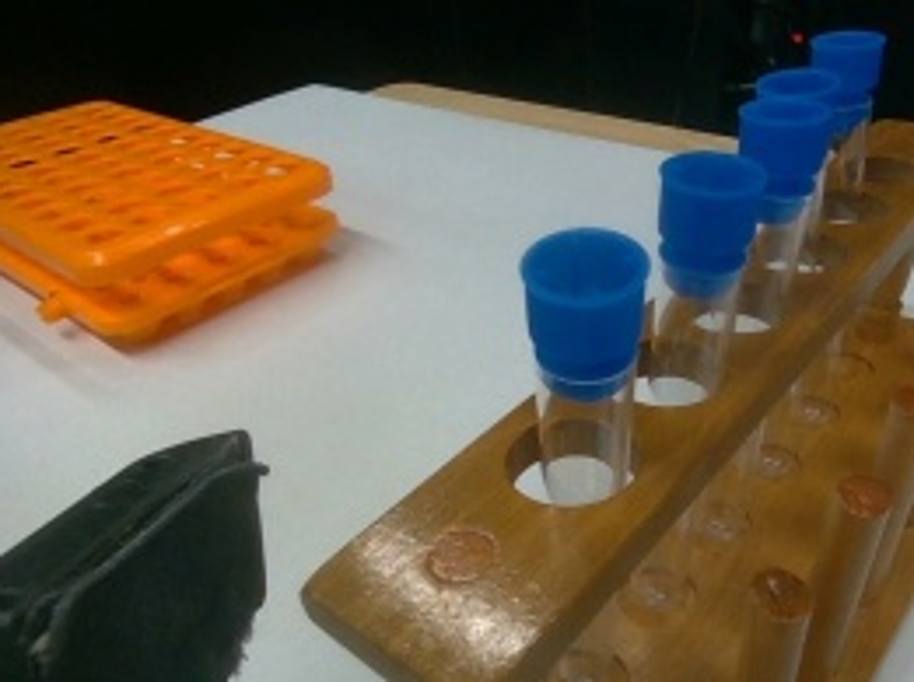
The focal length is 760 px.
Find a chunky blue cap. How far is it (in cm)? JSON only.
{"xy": [782, 124], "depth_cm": 13.2}
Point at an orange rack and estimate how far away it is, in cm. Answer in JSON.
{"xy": [138, 215], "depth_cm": 32.7}
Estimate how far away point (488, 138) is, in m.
0.52
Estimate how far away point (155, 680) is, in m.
0.07
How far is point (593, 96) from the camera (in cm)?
154.7
